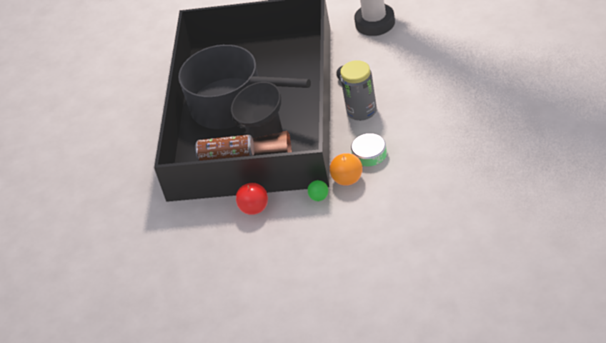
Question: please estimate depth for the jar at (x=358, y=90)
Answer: approximately 2.69 meters

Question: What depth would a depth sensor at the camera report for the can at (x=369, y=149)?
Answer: approximately 2.64 meters

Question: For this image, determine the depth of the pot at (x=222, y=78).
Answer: approximately 2.95 meters

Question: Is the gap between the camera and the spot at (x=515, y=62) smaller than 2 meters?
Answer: no

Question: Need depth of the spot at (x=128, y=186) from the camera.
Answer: approximately 2.73 meters

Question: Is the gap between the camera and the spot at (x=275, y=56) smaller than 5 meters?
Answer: yes

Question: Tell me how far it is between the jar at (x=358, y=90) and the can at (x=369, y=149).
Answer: approximately 0.15 meters

